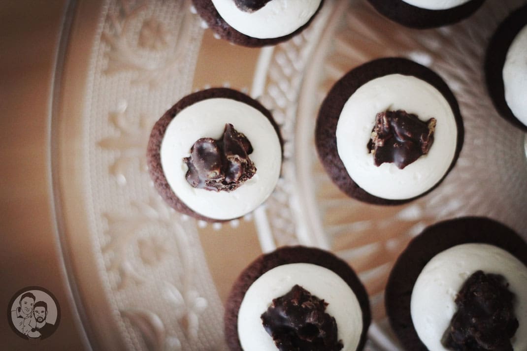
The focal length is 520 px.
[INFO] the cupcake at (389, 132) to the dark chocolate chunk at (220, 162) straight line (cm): 5.5
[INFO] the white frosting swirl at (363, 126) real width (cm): 4.1
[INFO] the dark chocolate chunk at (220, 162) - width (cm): 2.3
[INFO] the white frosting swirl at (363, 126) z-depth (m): 0.177
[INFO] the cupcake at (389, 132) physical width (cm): 4.9
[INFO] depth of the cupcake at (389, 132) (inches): 6.6
